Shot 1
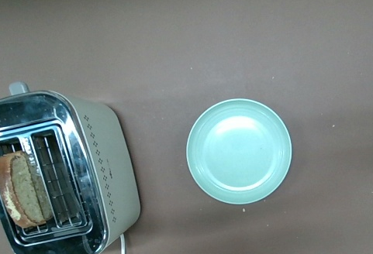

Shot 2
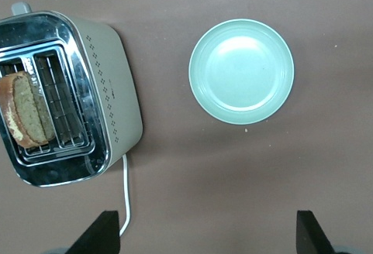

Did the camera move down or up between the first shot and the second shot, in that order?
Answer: Down.
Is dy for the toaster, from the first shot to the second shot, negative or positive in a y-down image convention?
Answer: Negative.
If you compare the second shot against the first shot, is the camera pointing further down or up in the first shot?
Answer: Up.
